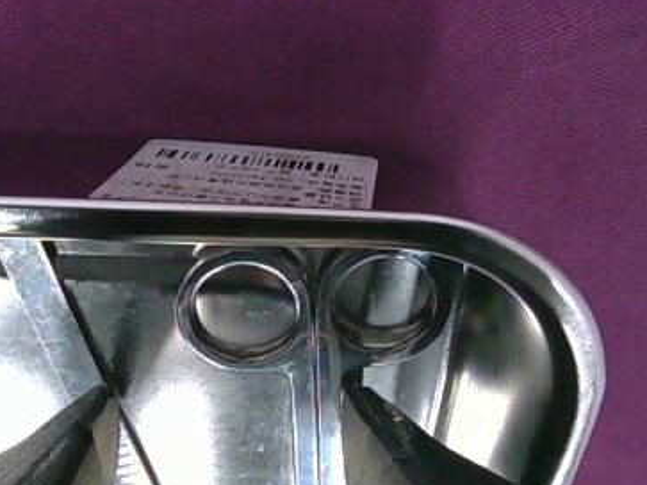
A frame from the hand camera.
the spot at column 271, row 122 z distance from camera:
4.8 in
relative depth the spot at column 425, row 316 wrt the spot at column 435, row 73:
0.9 in
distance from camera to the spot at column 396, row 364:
5.8 in
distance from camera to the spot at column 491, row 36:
4.7 in
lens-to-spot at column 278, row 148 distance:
4.8 in
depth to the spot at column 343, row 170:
4.5 in
